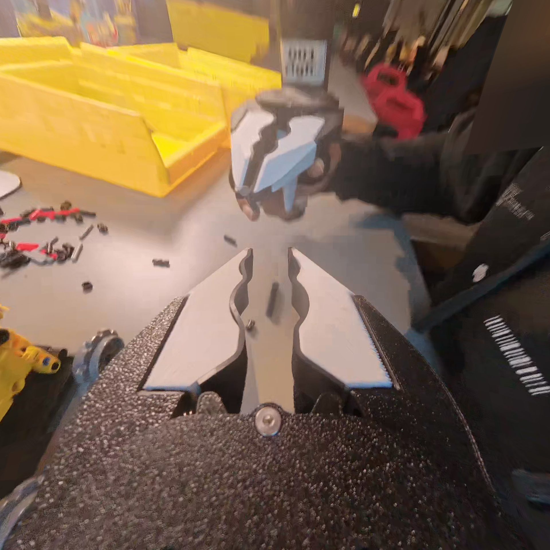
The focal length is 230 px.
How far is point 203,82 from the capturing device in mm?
377

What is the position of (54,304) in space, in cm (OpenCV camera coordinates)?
(-18.9, 2.6, 19.8)

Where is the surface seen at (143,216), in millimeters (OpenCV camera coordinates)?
(-166, -74, 291)

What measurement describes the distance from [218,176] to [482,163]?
1.176ft

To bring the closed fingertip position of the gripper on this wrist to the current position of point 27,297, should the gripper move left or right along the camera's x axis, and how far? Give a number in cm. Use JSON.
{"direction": "left", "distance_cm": 21.2}

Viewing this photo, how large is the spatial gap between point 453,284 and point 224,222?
278mm

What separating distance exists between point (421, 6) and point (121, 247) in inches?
230.85

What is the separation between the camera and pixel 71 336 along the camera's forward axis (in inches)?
7.24

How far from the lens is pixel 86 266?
0.229 m

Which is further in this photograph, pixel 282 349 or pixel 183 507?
pixel 282 349

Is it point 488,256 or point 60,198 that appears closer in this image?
point 488,256

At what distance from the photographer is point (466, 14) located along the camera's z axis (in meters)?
3.645

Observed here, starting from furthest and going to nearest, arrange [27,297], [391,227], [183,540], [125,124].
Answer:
1. [391,227]
2. [125,124]
3. [27,297]
4. [183,540]

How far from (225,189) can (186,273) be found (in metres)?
0.180

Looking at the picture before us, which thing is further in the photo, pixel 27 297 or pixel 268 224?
pixel 268 224

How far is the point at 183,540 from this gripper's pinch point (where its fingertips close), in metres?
0.130

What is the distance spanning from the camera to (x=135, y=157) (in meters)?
0.278

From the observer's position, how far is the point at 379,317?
0.086 metres

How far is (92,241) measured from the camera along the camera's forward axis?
25.0 centimetres

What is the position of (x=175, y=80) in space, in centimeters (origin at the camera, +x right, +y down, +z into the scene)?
(-16.6, -32.4, 38.4)

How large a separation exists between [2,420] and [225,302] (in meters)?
0.146

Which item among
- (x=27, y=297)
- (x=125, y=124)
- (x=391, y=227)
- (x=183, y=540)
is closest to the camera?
(x=183, y=540)

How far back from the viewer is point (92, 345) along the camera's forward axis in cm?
14.7

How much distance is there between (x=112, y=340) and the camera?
0.528 feet

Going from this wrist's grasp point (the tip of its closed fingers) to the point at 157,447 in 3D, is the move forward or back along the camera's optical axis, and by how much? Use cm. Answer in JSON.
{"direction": "back", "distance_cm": 10.5}

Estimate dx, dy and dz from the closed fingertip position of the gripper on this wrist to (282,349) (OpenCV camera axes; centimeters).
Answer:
(0.7, 8.2, 5.5)

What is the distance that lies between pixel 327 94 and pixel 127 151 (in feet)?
0.766
